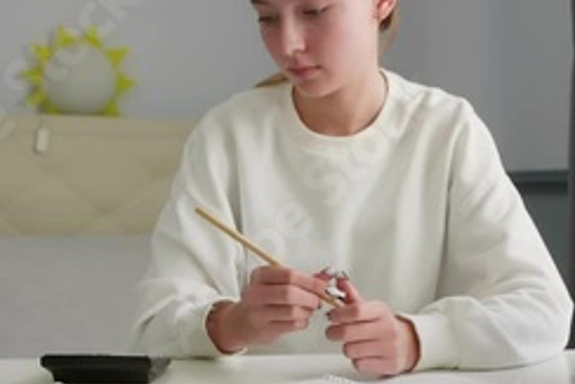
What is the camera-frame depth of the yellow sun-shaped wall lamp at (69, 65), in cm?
291.2
